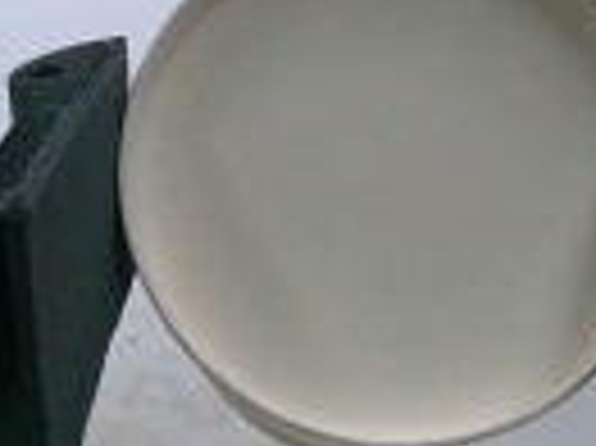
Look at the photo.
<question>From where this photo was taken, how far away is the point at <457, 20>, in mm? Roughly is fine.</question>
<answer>It's about 85 mm away.</answer>
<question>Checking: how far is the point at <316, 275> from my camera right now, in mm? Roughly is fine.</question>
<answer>Estimated at 84 mm.</answer>
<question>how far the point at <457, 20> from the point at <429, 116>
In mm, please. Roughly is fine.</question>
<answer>That's roughly 9 mm.</answer>
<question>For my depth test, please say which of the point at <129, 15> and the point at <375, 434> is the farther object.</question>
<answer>Looks like the point at <129, 15>.</answer>
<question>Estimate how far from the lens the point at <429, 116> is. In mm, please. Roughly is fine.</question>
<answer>About 84 mm from the camera.</answer>
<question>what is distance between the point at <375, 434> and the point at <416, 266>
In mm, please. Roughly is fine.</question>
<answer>Just about 14 mm.</answer>
